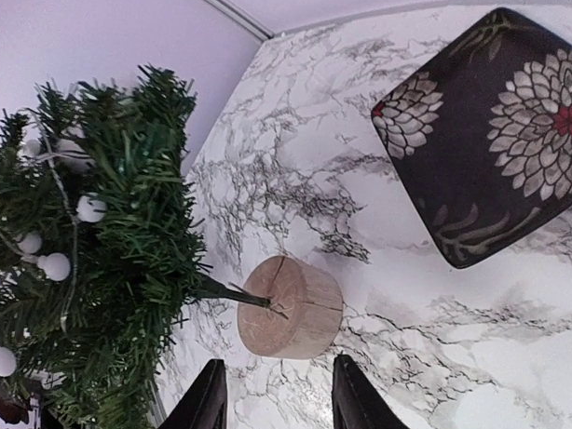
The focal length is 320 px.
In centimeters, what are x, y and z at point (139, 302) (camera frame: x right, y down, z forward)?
(-8.2, 5.0, 16.4)

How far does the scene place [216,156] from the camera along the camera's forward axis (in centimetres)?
62.7

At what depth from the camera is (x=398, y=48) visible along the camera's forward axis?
0.35 m

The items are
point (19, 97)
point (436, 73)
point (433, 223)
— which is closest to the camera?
point (433, 223)

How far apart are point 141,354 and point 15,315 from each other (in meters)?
0.07

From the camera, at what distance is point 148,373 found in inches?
5.82

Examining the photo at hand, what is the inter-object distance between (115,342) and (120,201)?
0.08m

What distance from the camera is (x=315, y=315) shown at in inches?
10.06

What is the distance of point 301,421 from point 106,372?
0.19 metres

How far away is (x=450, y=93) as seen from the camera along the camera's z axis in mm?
260

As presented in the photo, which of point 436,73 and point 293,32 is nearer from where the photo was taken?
point 436,73

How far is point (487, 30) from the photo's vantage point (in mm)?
230

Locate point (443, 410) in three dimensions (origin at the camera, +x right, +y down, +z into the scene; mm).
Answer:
(112, 138, 178)

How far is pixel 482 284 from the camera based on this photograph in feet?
0.65

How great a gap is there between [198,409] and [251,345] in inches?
8.87

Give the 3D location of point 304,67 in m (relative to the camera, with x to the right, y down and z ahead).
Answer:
(0.032, -0.248, 0.504)

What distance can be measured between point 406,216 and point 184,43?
0.65 meters

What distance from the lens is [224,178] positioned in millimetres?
558

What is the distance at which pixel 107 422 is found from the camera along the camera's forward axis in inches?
5.13

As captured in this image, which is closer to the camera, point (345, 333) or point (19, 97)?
point (345, 333)

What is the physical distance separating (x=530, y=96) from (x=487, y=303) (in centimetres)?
16.9

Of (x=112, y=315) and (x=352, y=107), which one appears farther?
(x=352, y=107)

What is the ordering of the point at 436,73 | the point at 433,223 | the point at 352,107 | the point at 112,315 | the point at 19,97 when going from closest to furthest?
the point at 112,315
the point at 433,223
the point at 436,73
the point at 352,107
the point at 19,97
